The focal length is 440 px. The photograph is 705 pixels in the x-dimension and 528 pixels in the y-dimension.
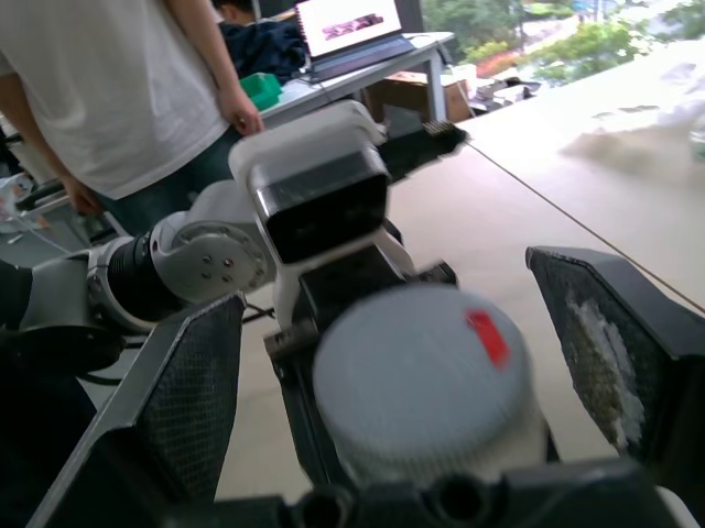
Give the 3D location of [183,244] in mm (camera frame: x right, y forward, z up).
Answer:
(-90, 236, 10)

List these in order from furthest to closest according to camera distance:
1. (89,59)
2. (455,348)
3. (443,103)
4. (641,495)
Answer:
(443,103)
(89,59)
(455,348)
(641,495)

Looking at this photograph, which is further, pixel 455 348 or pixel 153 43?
pixel 153 43

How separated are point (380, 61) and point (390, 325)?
122.0 centimetres

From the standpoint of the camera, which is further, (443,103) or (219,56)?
(443,103)

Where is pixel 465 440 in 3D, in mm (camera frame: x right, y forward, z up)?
(21, 78, -32)

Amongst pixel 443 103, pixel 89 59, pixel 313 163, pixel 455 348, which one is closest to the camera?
pixel 455 348

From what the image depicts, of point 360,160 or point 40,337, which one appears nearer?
point 360,160

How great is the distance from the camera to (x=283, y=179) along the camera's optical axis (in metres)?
0.130

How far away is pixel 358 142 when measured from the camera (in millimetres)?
133

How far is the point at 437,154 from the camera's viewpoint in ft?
0.529

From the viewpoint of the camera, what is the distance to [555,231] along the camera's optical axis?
0.411m

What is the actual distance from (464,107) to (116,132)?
0.974m

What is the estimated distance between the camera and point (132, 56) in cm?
85.2

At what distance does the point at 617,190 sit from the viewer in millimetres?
427

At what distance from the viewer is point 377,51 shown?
49.41 inches

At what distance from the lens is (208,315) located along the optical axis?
0.086 meters

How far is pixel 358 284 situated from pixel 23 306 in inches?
8.57

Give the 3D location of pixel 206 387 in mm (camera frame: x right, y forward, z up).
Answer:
(-25, 78, -22)

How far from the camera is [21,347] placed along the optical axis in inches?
9.97

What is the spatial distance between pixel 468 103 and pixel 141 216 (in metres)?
0.989

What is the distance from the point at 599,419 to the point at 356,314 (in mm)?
56

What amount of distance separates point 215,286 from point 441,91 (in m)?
1.196
